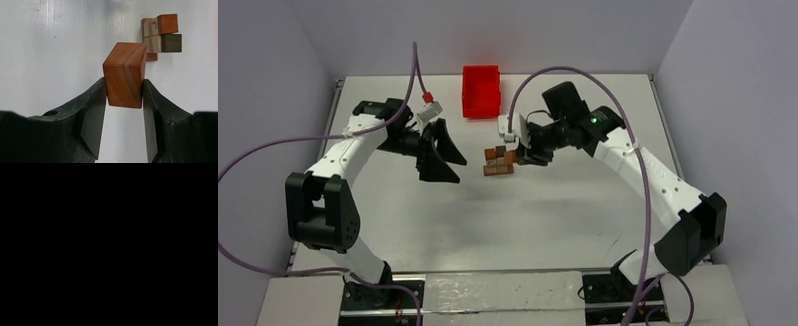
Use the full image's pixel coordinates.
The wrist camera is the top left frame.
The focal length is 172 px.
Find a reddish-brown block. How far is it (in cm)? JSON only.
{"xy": [125, 74], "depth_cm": 13.0}
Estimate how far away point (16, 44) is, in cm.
31.8
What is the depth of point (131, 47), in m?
0.152
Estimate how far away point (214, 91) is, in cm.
41.9
